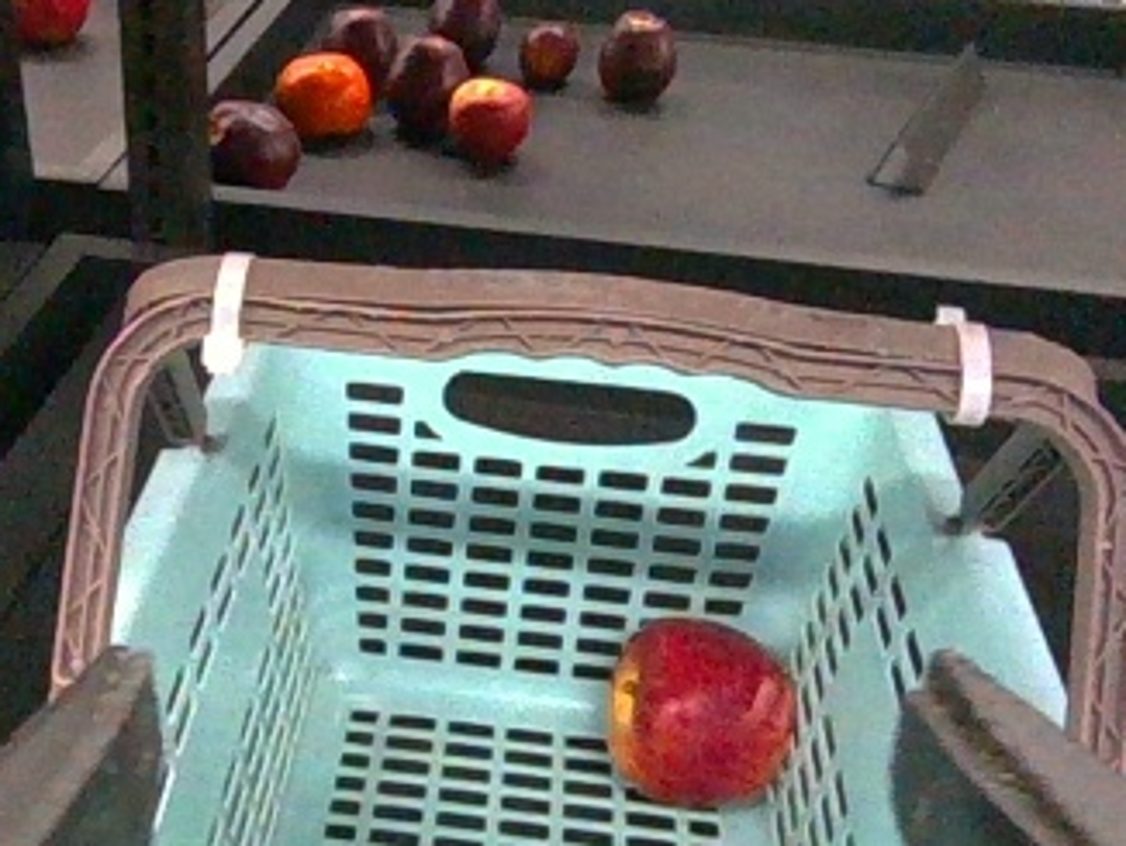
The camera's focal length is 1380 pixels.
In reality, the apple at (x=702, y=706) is 77 mm wide.
